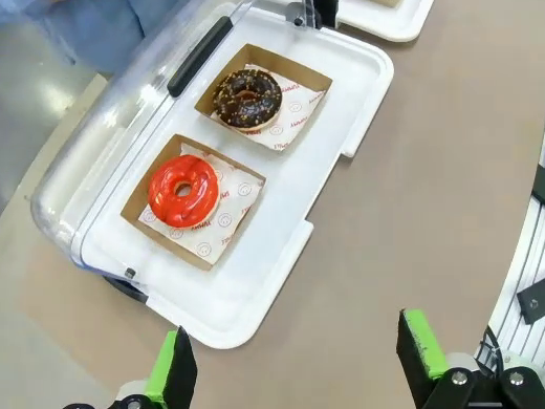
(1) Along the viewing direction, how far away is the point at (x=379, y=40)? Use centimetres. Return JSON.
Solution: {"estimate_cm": 54}
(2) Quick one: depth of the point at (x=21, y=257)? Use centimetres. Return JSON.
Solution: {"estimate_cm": 141}
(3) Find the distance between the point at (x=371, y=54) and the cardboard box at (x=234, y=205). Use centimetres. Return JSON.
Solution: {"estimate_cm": 29}
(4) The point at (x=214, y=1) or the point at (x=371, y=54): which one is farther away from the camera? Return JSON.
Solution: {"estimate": "point at (x=371, y=54)"}
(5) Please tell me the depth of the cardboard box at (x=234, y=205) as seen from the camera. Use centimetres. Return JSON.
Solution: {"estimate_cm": 46}
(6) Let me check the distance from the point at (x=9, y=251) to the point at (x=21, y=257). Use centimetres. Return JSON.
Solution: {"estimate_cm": 9}
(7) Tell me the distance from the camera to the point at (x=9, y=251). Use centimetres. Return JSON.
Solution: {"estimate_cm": 143}
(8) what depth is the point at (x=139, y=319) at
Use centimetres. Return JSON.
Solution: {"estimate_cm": 44}
